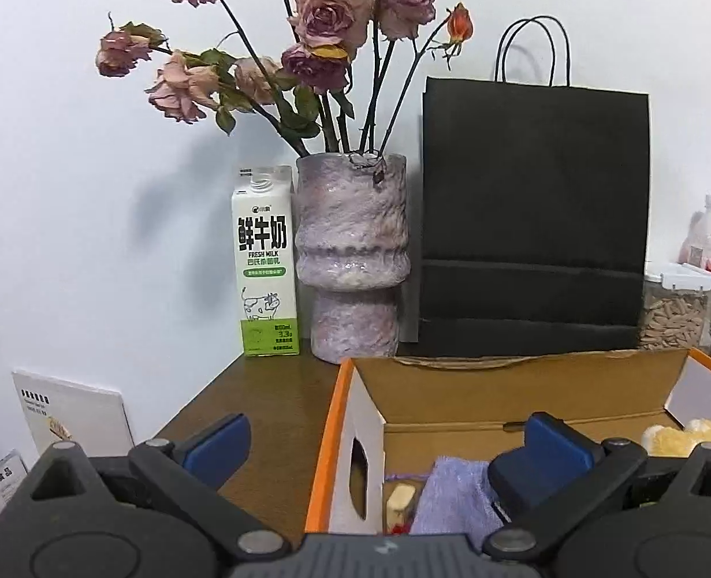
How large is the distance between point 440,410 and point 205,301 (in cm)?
44.4

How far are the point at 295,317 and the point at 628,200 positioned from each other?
0.410 metres

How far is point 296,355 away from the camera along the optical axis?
53.6 cm

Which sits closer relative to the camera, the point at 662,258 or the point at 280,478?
the point at 280,478

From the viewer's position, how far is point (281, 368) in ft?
1.647

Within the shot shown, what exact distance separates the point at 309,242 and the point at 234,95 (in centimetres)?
18.2

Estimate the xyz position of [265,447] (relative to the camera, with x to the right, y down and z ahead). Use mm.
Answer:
(-78, 133, 343)

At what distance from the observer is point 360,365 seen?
345 mm

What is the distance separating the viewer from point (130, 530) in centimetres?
5.5

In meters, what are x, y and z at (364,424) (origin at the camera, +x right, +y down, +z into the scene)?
(0.005, 0.097, 0.300)

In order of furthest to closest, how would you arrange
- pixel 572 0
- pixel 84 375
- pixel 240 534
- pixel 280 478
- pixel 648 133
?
1. pixel 84 375
2. pixel 572 0
3. pixel 648 133
4. pixel 280 478
5. pixel 240 534

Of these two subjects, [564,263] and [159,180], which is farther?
[159,180]

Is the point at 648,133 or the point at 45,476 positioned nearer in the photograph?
the point at 45,476

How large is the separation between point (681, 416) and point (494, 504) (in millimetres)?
228

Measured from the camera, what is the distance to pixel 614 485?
0.068 m

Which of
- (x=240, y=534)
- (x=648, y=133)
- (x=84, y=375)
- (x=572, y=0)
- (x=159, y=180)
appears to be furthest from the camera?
(x=84, y=375)

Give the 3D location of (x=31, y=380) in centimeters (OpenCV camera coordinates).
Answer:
(-79.1, 20.5, 81.0)

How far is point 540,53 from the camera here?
0.471 meters

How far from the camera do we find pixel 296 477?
30.3 cm

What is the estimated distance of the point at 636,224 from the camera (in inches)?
15.29

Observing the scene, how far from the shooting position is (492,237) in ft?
1.440

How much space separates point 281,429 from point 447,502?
0.586ft

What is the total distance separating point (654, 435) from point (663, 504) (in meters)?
0.223
